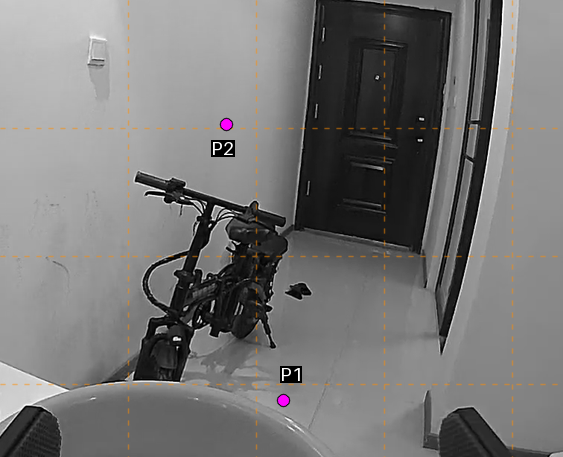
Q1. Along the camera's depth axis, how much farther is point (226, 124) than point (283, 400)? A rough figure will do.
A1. 0.6 m

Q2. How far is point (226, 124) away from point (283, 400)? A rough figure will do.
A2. 1.4 m

